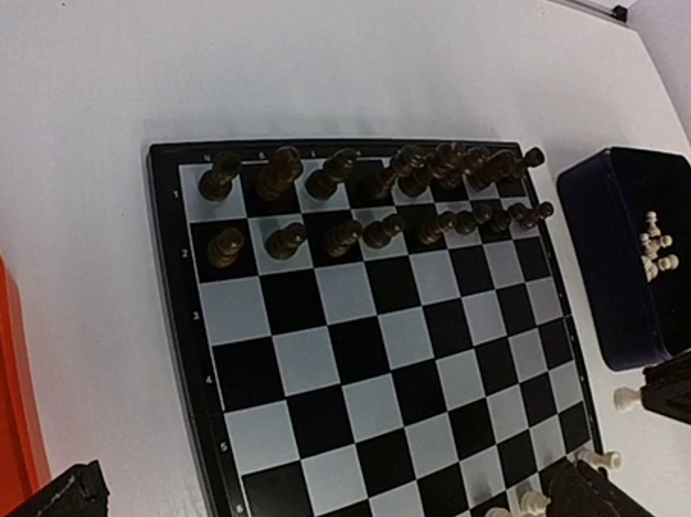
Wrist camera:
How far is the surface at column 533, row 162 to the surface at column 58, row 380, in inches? ~13.0 in
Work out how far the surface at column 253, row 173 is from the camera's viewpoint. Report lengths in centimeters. ~27.9 cm
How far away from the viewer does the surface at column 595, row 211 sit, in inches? ~15.6 in
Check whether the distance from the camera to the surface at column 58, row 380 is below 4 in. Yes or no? no
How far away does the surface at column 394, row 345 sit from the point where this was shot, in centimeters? ~28.8 cm
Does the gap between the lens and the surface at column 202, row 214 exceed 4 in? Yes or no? yes
